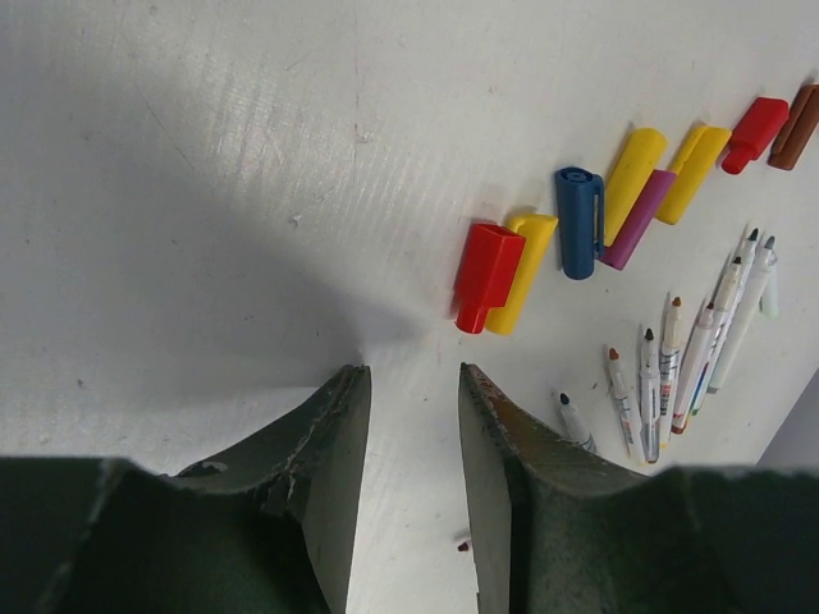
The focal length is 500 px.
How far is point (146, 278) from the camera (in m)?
0.104
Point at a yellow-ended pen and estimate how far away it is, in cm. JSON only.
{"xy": [707, 141], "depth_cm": 19.7}
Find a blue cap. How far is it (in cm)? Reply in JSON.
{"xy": [579, 186], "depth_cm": 15.9}
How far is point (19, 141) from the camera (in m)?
0.083
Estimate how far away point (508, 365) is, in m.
0.197
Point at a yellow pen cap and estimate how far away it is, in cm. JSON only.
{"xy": [646, 143], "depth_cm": 17.2}
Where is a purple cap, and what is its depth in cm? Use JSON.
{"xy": [616, 256], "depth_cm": 19.2}
